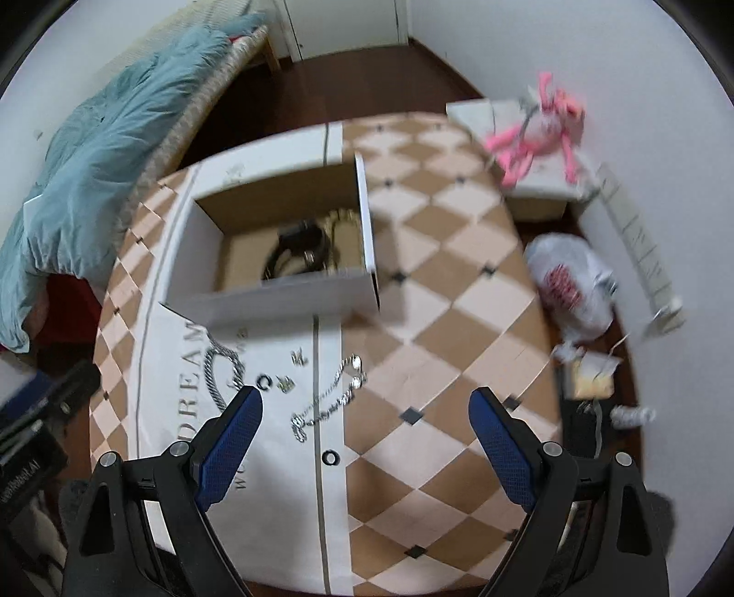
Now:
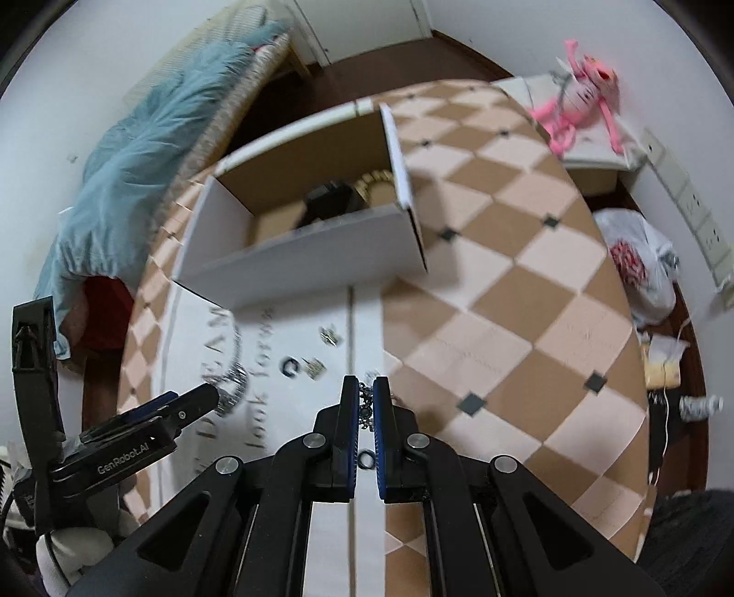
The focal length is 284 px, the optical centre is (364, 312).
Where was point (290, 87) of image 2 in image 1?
[258, 79]
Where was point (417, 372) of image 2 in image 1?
[369, 390]
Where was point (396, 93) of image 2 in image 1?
[367, 122]
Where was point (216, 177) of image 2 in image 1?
[195, 199]
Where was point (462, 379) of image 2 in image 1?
[405, 396]
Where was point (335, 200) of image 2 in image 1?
[305, 238]
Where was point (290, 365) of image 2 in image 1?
[264, 381]
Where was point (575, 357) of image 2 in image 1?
[495, 383]
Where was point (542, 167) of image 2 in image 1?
[489, 217]
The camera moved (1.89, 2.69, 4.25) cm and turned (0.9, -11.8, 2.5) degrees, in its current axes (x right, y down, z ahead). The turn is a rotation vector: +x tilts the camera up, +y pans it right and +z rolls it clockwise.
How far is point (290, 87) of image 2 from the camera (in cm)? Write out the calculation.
In image 1: (258, 79)
Lens distortion: too large to triangulate
Depth by eye ~ 160.0 cm
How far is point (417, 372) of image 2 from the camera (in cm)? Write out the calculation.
In image 1: (369, 390)
Lens distortion: small
Corrected for the turn = (369, 390) rotated by (-0.9, 11.8, -2.5) degrees = (432, 395)
Shift in y = 395 - 372 = 23 px
Pixels from centre = 395 - 312 = 83 px
Depth = (focal length * move down - pixels from centre * move ahead) / shift = (284 * 2.69 - 83 * 4.25) / 23 = (763.96 - 352.75) / 23 = 411.21 / 23 = 17.9 cm
